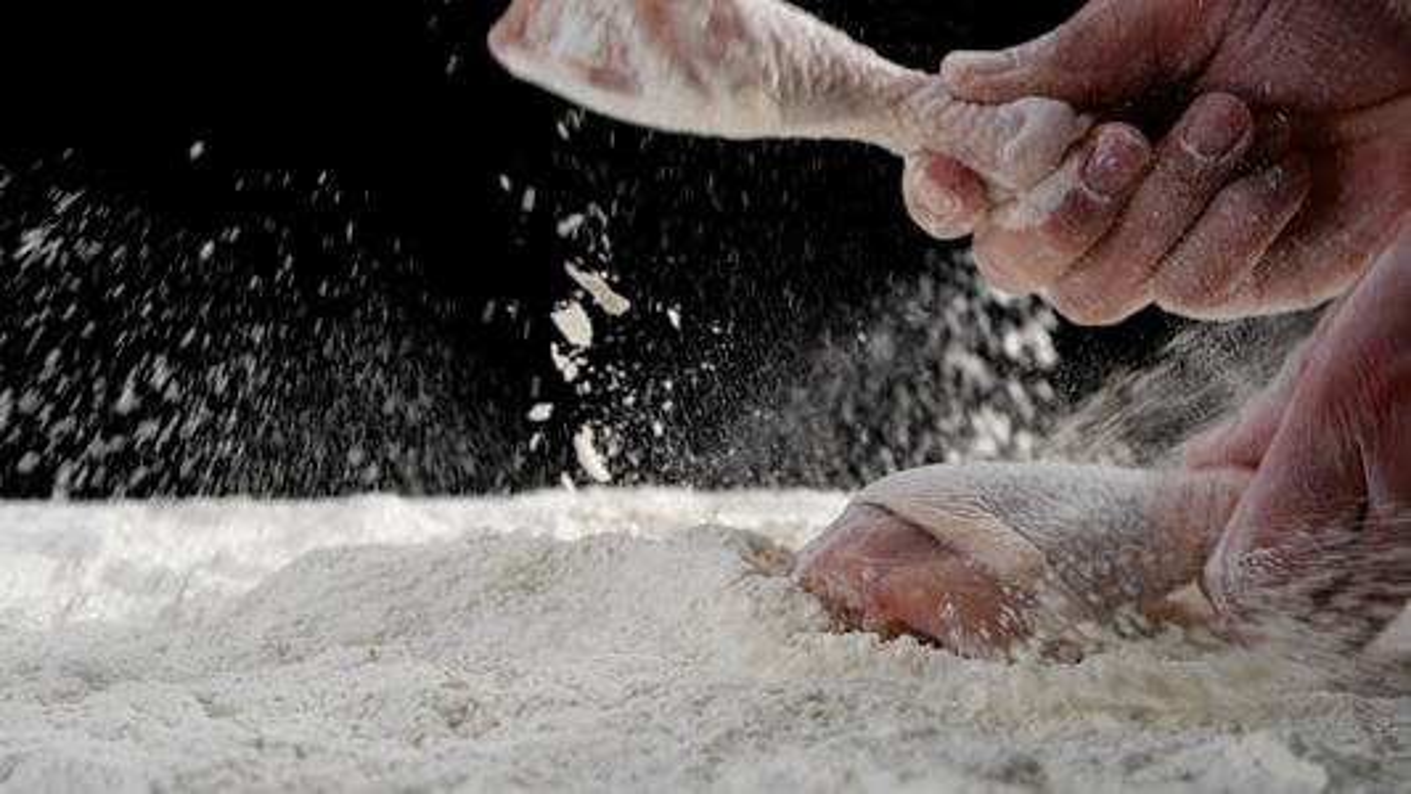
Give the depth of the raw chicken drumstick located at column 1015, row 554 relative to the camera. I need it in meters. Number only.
0.444
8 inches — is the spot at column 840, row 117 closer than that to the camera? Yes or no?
No.
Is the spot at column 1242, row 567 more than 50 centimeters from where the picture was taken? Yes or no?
No.
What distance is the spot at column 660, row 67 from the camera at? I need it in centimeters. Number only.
42.8
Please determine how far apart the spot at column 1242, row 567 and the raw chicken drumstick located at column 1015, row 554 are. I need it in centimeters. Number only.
4.8
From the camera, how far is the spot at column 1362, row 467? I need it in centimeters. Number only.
42.0
